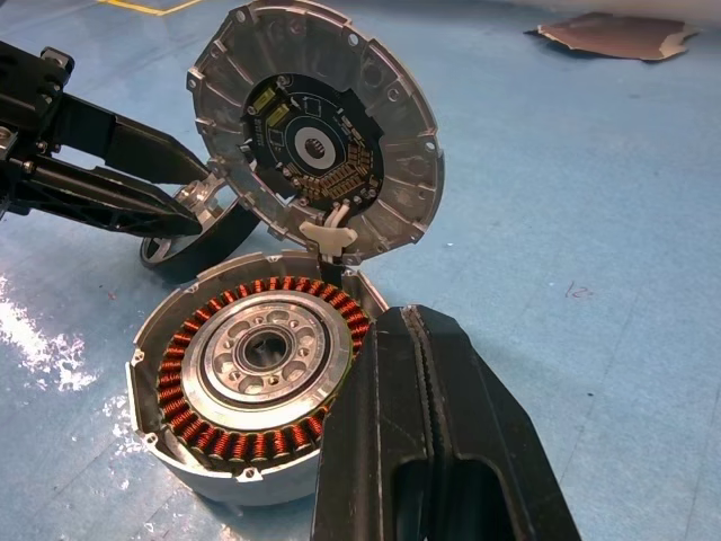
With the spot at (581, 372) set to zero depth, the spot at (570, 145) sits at 115 millimetres.
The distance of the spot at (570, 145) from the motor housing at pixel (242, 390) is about 261 millimetres.
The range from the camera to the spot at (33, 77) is 185 millimetres.
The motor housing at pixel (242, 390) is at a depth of 156 millimetres.
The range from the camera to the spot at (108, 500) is 163 millimetres.
